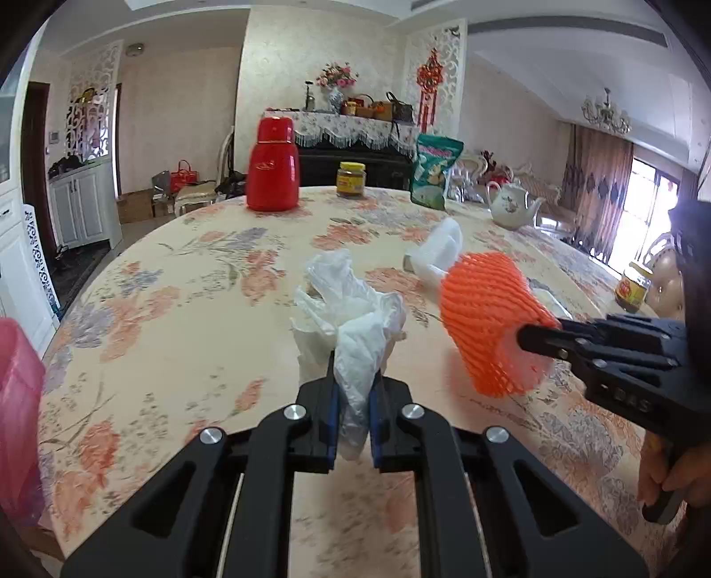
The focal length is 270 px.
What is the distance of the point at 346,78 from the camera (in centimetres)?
204.1

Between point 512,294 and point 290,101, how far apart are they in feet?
9.254

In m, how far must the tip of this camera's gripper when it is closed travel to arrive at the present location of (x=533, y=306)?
0.121

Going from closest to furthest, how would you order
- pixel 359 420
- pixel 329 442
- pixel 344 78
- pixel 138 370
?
pixel 329 442, pixel 359 420, pixel 138 370, pixel 344 78

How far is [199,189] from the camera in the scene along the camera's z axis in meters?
2.291

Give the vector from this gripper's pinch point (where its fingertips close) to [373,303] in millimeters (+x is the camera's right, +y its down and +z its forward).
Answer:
(10, -29, 2)

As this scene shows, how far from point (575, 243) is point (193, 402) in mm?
5618

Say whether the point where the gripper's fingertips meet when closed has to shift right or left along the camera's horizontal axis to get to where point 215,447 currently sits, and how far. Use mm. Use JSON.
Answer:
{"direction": "left", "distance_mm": 38}

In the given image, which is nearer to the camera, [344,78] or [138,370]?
[138,370]

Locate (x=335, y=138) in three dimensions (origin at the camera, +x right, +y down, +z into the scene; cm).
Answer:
(-17.5, -142.1, 223.7)

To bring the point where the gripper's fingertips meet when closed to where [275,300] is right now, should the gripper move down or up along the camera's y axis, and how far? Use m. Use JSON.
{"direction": "up", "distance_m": 0.026}

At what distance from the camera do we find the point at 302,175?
2.200 meters

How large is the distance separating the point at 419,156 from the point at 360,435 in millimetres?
895

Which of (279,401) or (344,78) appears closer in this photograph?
(279,401)

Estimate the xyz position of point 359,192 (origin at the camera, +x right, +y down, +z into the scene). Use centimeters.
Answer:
(1.5, -30.8, 80.6)

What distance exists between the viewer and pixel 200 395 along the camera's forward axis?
182 mm

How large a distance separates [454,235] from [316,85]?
8.830 ft

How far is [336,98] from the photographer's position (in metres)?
2.170

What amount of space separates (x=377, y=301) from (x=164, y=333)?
23.3 centimetres

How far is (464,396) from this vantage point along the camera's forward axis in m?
0.211

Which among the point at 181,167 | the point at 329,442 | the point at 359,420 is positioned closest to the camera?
the point at 329,442

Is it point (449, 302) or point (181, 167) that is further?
point (181, 167)

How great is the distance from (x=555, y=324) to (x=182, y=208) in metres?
2.942

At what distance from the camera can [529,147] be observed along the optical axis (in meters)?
3.581

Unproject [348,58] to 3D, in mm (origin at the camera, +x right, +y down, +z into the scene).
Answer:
(-65, -2446, 2087)

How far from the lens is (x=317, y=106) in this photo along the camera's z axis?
2250mm

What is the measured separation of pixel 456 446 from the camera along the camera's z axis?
0.062 metres
